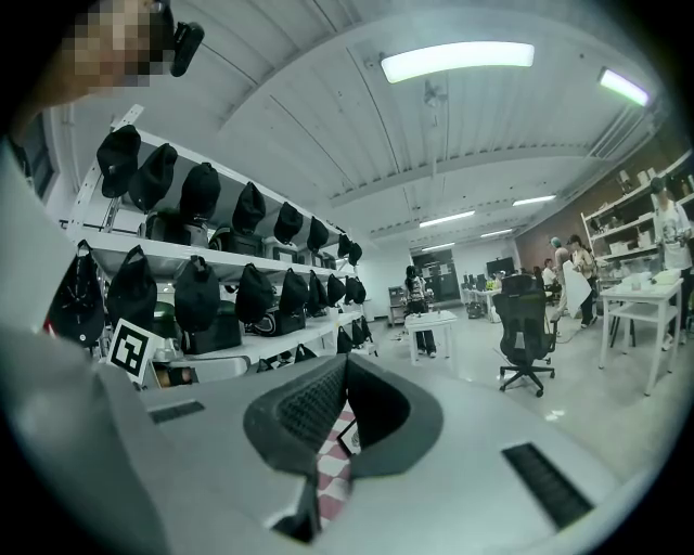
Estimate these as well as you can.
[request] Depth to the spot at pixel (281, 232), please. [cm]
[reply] 85.8 cm
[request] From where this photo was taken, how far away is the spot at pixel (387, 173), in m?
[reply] 2.167 m
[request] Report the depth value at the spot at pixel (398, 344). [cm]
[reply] 325.5 cm
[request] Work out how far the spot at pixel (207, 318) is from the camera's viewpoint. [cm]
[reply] 42.7 cm
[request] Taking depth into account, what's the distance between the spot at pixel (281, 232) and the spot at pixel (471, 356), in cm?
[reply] 282.6 cm
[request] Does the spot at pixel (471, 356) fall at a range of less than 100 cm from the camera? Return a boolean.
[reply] false
